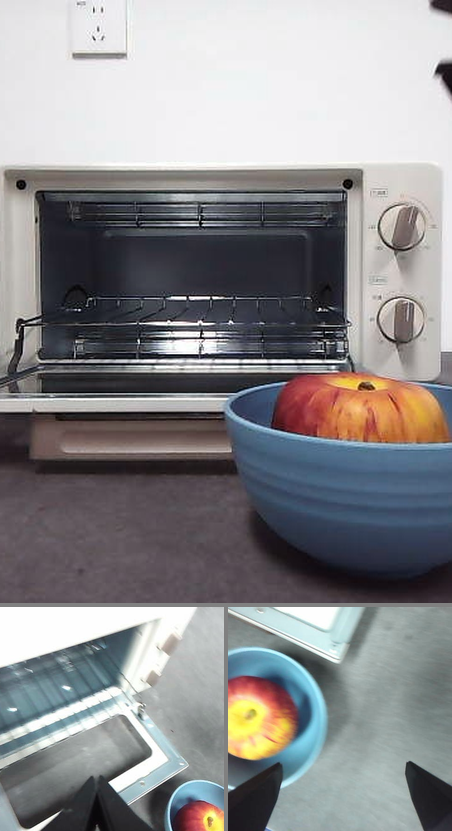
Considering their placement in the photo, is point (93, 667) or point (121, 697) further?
point (93, 667)

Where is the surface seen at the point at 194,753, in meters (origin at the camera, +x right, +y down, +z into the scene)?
(0.149, 0.062, 0.481)

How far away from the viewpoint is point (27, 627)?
0.263 metres

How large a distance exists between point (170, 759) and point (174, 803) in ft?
0.216

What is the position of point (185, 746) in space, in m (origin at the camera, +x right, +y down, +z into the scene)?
(0.133, 0.050, 0.484)

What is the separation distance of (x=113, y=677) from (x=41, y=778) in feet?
0.686

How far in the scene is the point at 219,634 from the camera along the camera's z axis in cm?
69.2

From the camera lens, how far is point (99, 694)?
43.5 cm

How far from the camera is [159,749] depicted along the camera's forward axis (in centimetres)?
42.2

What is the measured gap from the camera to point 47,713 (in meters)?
0.428

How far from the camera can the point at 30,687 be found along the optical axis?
44.9cm

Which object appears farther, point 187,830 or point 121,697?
point 121,697

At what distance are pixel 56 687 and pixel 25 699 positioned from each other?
2.32 inches

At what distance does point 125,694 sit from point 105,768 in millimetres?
135

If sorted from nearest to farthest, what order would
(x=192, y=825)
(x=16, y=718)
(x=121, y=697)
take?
1. (x=192, y=825)
2. (x=16, y=718)
3. (x=121, y=697)

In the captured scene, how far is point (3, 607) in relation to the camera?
0.271 m

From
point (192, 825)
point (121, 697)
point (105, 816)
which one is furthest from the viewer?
point (121, 697)

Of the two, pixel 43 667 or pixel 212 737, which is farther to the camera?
pixel 212 737

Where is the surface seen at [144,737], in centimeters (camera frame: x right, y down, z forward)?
(5.3, 3.1, 43.0)

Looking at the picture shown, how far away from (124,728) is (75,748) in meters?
0.101

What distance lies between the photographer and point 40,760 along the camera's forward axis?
16.16 inches

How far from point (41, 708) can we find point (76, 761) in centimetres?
10.7

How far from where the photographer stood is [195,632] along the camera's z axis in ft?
2.210
